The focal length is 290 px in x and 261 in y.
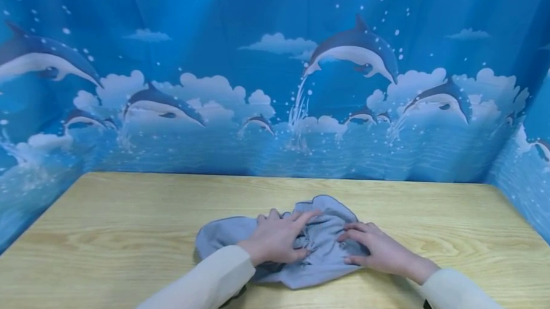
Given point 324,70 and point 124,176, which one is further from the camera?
point 124,176

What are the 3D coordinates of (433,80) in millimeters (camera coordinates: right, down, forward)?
(315, -163, 529)

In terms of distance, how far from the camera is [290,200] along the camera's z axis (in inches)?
24.96

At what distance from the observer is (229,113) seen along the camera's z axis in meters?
0.61

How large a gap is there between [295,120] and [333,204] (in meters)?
0.21

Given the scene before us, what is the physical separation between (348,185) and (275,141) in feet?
0.71

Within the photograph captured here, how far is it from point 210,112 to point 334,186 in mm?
339

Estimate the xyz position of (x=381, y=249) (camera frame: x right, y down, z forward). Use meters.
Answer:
(0.171, 0.170, 0.454)

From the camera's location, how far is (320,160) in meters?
0.67

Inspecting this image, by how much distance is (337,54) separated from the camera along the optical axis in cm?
49.8

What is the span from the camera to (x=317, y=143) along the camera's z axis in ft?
2.09

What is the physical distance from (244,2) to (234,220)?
1.371 ft

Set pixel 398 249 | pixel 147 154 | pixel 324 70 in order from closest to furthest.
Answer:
pixel 398 249
pixel 324 70
pixel 147 154

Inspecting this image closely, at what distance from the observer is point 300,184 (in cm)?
69.6

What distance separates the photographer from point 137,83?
0.57 metres

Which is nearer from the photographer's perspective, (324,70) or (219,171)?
(324,70)

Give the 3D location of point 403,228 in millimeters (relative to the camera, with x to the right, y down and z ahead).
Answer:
(265, 170, 578)

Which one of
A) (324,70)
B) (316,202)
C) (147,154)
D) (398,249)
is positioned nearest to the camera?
(398,249)

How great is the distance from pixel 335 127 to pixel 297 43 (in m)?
0.21

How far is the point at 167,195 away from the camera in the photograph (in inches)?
26.02

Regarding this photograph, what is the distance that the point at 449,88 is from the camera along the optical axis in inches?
21.84

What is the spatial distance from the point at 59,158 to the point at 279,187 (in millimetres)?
436

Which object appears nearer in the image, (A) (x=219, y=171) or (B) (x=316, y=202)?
(B) (x=316, y=202)
